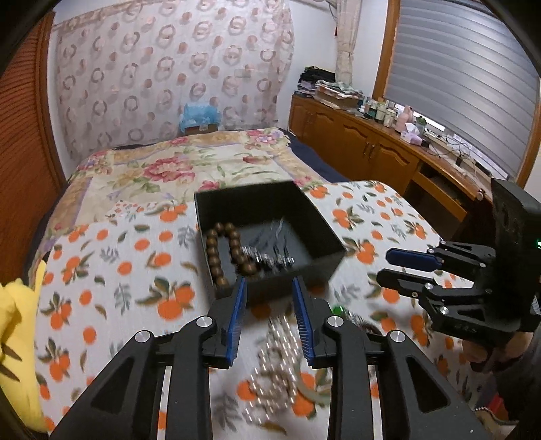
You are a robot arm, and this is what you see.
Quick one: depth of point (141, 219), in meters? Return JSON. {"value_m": 0.258}
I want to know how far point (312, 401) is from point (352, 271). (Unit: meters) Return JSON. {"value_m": 0.161}
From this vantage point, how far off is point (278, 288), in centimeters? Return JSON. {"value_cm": 18.6}
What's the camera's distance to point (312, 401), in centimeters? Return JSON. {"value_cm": 13.4}
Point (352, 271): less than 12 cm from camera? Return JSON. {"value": false}
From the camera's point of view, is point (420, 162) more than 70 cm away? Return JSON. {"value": true}
